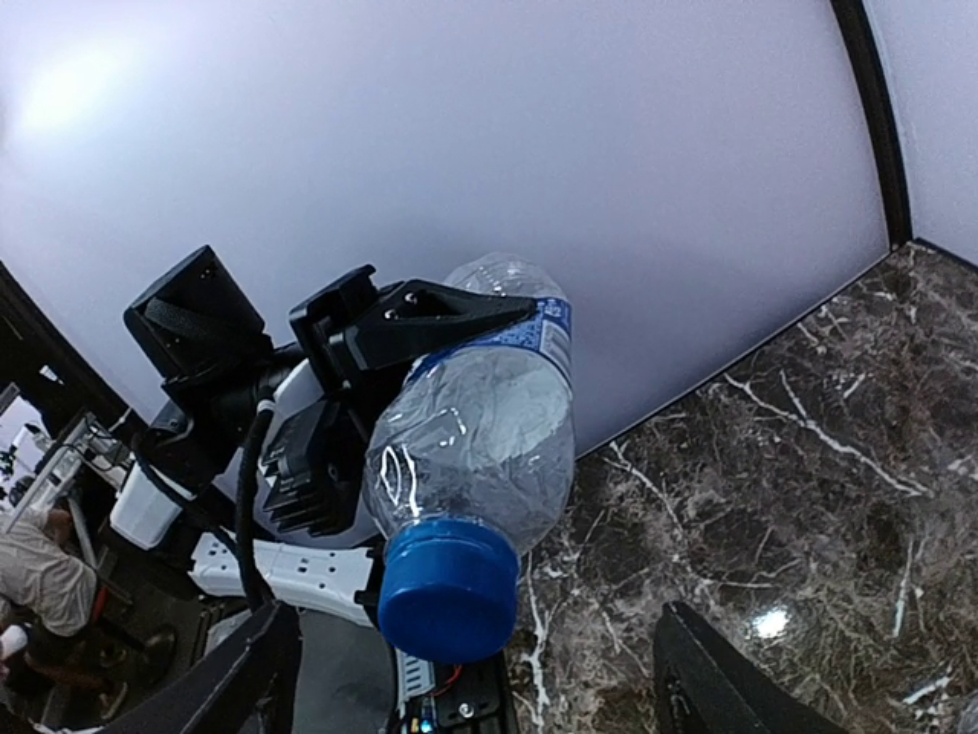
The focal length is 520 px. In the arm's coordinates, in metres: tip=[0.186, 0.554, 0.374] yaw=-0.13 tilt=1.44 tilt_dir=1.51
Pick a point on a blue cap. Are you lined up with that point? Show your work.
Blue cap: pixel (446, 610)
Where the gripper would land if lowered straight down: (485, 640)
Offset right in the picture ≈ -0.005 m
Offset up in the picture ≈ 0.005 m
Picture right, in the arm's axes = (cos(yaw), sin(yaw)) = (cos(-0.13), sin(-0.13)) = (0.992, -0.130)
Picture up, in the arm's axes = (-sin(yaw), cos(yaw)) = (0.130, 0.992)
Move = offset right · picture right + offset up · picture up = -0.005 · (0.992, -0.130) + 0.005 · (0.130, 0.992) = (-0.004, 0.006) m
Goal = tip + move = (0.186, 0.554) + (-0.004, 0.006) = (0.182, 0.560) m
Distance to move = √((-0.004)² + 0.006²) = 0.007 m
Lined up (within 0.02 m)? 0.007 < 0.02, so yes
